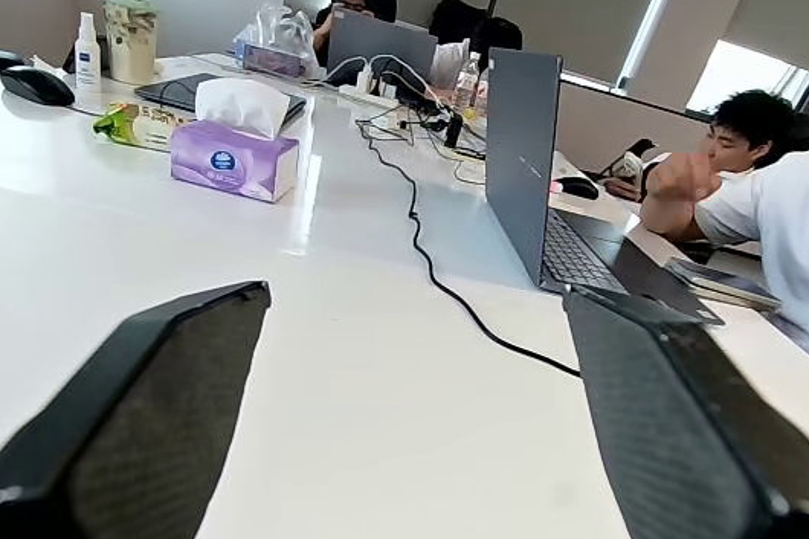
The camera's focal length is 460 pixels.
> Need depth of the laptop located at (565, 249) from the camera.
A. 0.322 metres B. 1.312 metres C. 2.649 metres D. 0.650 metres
D
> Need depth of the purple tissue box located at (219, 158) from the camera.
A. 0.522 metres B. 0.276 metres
A
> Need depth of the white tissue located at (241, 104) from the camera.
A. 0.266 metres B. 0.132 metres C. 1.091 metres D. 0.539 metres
D
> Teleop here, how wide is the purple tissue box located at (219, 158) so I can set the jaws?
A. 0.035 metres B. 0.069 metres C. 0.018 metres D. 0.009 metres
B
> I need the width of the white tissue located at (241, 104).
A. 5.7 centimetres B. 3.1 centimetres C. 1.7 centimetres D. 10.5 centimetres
A
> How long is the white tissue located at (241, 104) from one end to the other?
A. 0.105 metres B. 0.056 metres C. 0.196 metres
A
